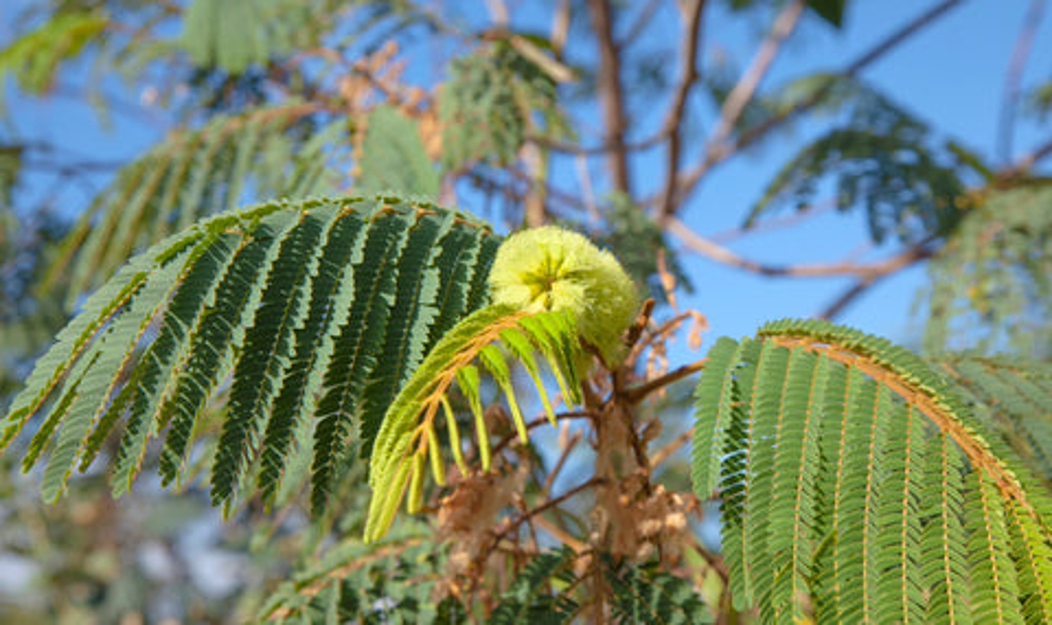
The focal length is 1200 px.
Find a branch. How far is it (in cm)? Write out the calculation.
Pixel: (801, 268)
Opposite edges: (669, 231), (928, 257)
Size in the image = √((928 - 669)² + (257 - 231)²) = 260 px
True size ≈ 15.9 cm
Distance from the camera = focal length × true size / size in the image = 1200 × 15.9 / 260 = 73.4 cm
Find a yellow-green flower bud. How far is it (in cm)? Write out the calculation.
Pixel: (566, 281)
Opposite edges: (500, 248), (632, 316)
Size in the image = √((632 - 500)² + (316 - 248)²) = 148 px
True size ≈ 3.5 cm
Distance from the camera = focal length × true size / size in the image = 1200 × 3.5 / 148 = 28.4 cm
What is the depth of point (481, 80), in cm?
51.2
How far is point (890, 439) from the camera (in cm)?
27.5
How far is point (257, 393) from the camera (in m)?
0.283
